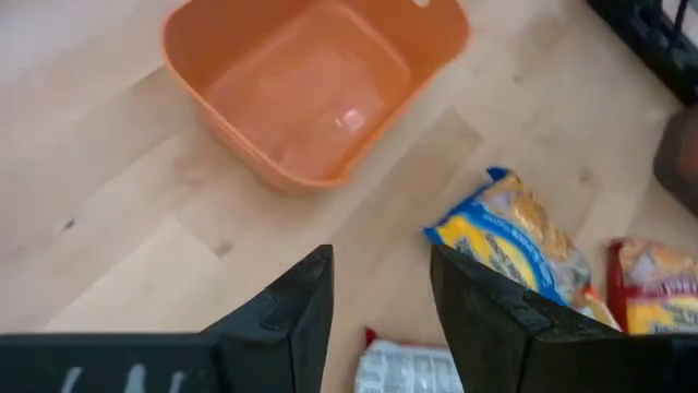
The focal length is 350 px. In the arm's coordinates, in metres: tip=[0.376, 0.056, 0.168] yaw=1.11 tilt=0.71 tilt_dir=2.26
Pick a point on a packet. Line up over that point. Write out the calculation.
Packet: at (652, 273)
Where the gripper would land: (291, 287)
Offset right in the picture ≈ 0.338 m
Offset up in the picture ≈ 0.015 m
Picture right, in the arm's axes = (cos(yaw), sin(yaw)) = (cos(1.11), sin(1.11)) = (0.445, 0.896)
Picture up, in the arm's axes = (-sin(yaw), cos(yaw)) = (-0.896, 0.445)
Move = offset right × picture right + offset up × picture up = 0.338 × (0.445, 0.896) + 0.015 × (-0.896, 0.445) = (0.137, 0.310) m
New position = tip + move = (0.376, 0.056) + (0.137, 0.310) = (0.513, 0.366) m
Distance to move = √(0.137² + 0.310²) = 0.339 m
Lined up already (within 0.02 m)? 0.339 ≥ 0.02, so no
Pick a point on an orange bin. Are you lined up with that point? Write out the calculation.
Orange bin: at (303, 71)
Where the gripper would land: (291, 287)
Offset right in the picture ≈ 0.000 m
Offset up in the picture ≈ 0.181 m
Picture right, in the arm's axes = (cos(yaw), sin(yaw)) = (cos(1.11), sin(1.11)) = (0.445, 0.896)
Picture up, in the arm's axes = (-sin(yaw), cos(yaw)) = (-0.896, 0.445)
Move = offset right × picture right + offset up × picture up = 0.000 × (0.445, 0.896) + 0.181 × (-0.896, 0.445) = (-0.162, 0.081) m
New position = tip + move = (0.376, 0.056) + (-0.162, 0.081) = (0.214, 0.137) m
Distance to move = √((-0.162)² + 0.081²) = 0.181 m
Lined up (within 0.02 m)? 0.181 ≥ 0.02, so no
